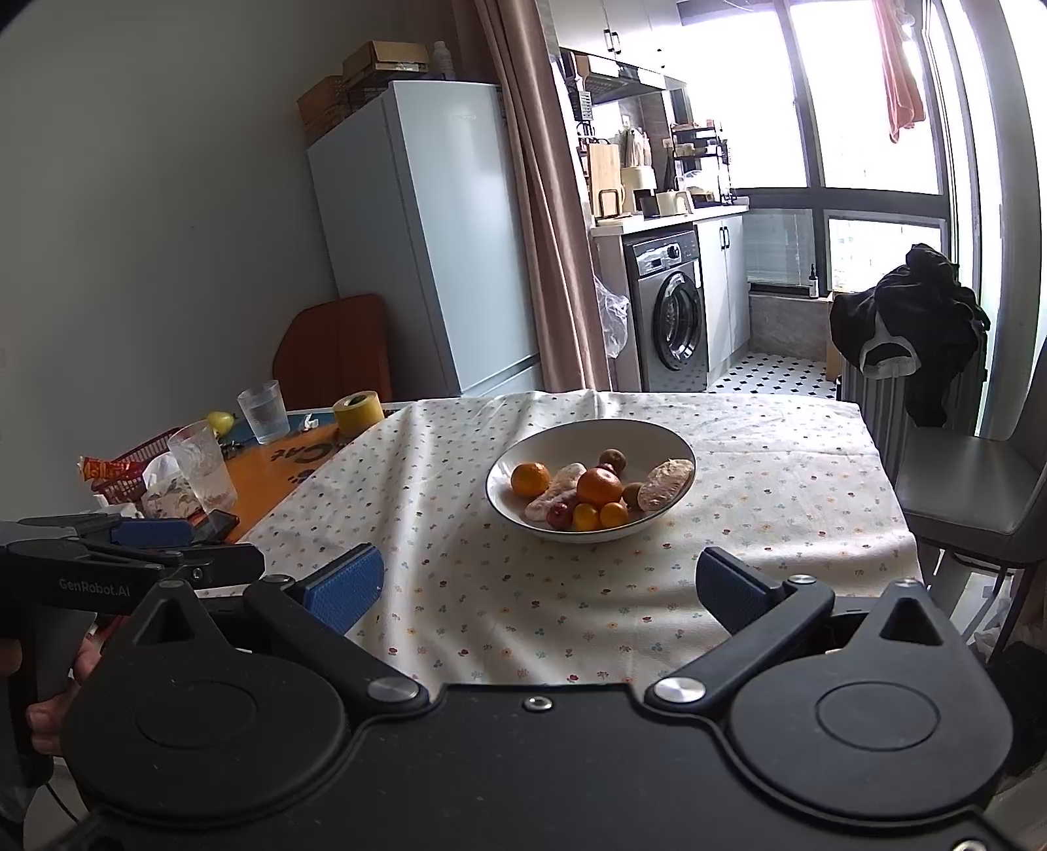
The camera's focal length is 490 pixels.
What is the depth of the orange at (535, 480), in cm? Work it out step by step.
True size ≈ 4.0 cm
Endpoints: (511, 480), (551, 480)
Apparent size = 551 − 511 = 40 px
Distance from the camera = focal length × true size ÷ apparent size = 490 × 4.0 ÷ 40 = 49.0 cm
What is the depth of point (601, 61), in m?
1.609
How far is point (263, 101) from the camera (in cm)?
112.7
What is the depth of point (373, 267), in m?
1.322
